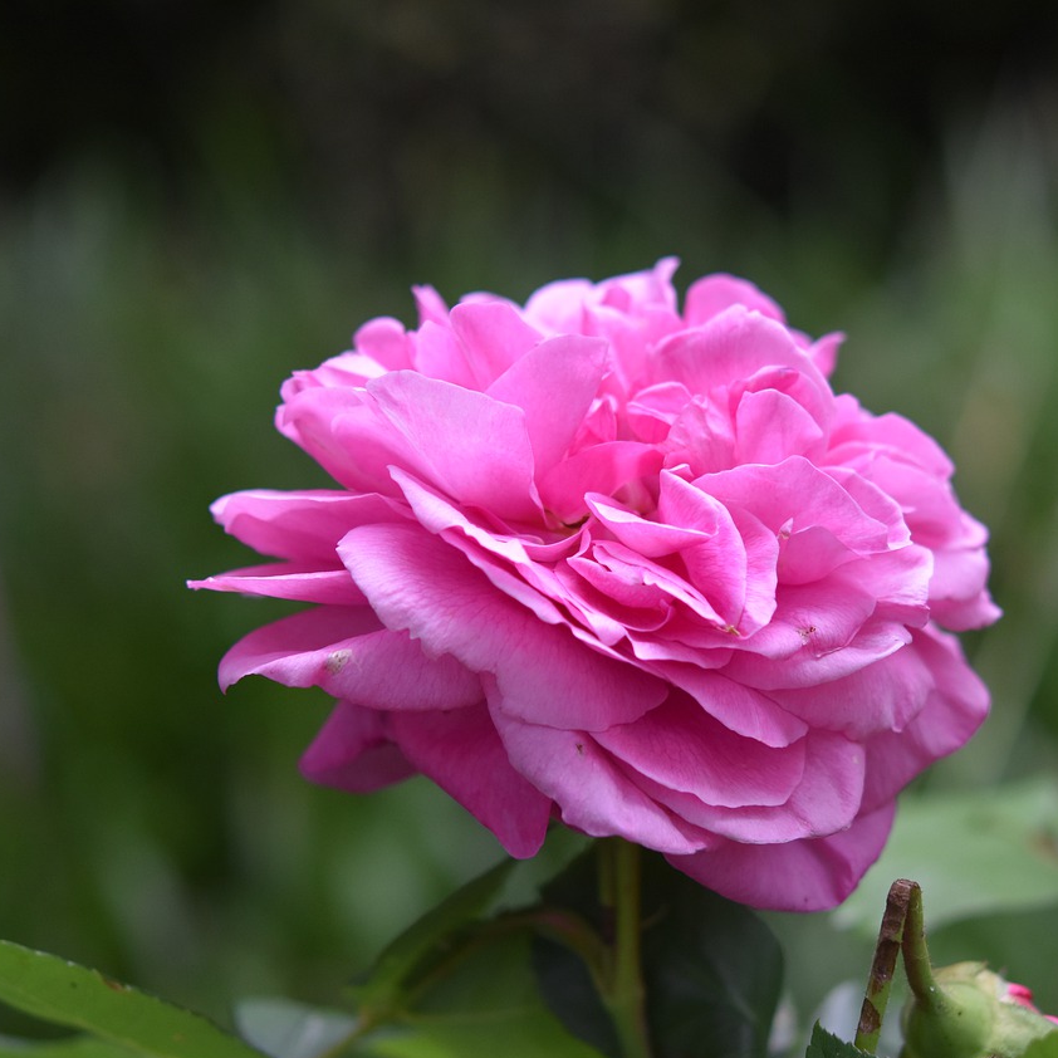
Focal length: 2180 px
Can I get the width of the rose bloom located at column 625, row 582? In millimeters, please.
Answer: About 74 mm across.
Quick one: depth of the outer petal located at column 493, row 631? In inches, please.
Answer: The camera is 7.7 in from the outer petal located at column 493, row 631.
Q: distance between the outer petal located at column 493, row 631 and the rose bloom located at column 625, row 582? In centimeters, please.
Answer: Best guess: 1.4 cm.
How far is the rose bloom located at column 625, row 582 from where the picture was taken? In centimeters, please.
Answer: Close to 20.3 cm.
